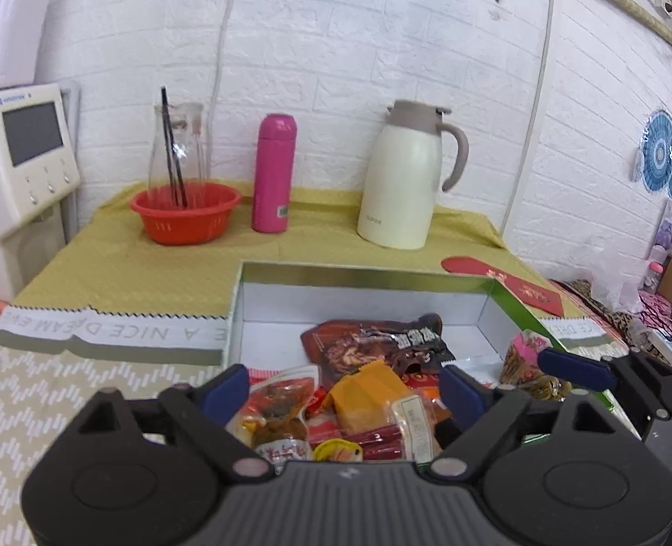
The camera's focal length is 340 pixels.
Check: pixel (400,421) nearer than 80 millimetres to camera? (Y/N)
N.
Tell me the distance from the viewpoint to pixel (427,6).
~488 millimetres.
Which is closer to where the photo was taken from, pixel (234,274) or pixel (93,339)?
Pixel (93,339).
Depth of pixel (600,98) from the viewer?
~610 millimetres.
Roughly how far is pixel (234,274) from pixel (405,507) in the actual scene?
~399 millimetres.
